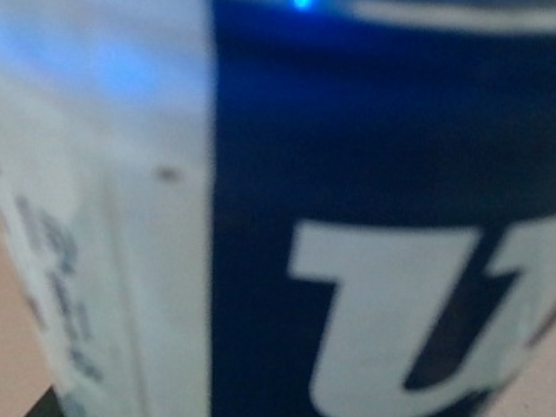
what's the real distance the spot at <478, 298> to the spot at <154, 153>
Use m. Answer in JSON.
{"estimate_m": 0.036}
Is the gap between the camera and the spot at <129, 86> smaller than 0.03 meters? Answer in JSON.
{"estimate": false}
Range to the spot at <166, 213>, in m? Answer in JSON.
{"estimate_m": 0.063}
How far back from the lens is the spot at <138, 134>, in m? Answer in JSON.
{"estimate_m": 0.062}
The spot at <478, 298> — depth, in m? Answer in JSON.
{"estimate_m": 0.067}
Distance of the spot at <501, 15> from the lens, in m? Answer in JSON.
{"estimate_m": 0.061}
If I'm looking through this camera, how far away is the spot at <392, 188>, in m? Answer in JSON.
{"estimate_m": 0.060}
